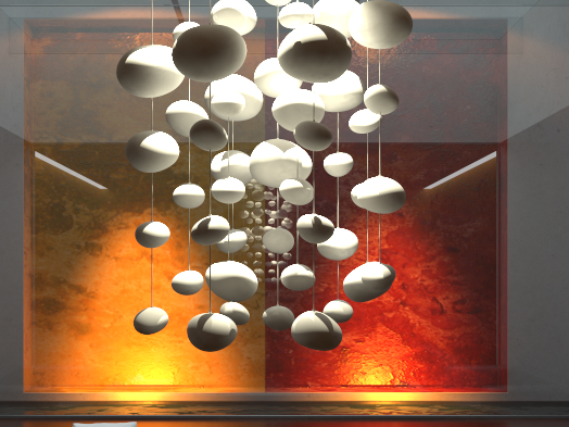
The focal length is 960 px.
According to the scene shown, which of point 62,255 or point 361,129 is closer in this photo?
point 361,129

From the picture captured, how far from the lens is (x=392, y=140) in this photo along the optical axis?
6.83 metres

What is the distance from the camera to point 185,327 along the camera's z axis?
6721 millimetres

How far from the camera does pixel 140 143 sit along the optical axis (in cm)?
213

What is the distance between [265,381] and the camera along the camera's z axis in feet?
22.0

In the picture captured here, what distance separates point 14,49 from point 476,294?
3.68 metres

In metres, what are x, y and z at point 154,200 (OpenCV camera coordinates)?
(-0.91, -0.09, 6.77)

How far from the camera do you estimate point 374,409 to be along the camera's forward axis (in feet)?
22.0

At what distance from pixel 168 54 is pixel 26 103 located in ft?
16.2

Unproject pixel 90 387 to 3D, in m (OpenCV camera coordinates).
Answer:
(-1.36, 1.22, 6.68)

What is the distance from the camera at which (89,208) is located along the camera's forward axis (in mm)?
6757

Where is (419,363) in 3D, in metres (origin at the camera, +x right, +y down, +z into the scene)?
(0.95, 1.05, 6.74)

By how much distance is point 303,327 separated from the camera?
77.6 inches

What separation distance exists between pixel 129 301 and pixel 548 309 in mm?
2946

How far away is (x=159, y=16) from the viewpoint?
6.85m

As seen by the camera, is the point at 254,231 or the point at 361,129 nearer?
the point at 361,129

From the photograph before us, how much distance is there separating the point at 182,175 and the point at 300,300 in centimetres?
120

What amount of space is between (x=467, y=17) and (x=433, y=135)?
0.86m

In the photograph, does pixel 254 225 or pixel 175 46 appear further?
pixel 254 225

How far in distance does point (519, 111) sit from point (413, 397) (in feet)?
7.03

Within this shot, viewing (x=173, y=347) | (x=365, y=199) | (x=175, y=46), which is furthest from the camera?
(x=173, y=347)

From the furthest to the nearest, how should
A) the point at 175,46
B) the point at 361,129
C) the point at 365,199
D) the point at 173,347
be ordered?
the point at 173,347
the point at 361,129
the point at 365,199
the point at 175,46

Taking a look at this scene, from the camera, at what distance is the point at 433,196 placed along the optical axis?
22.3ft
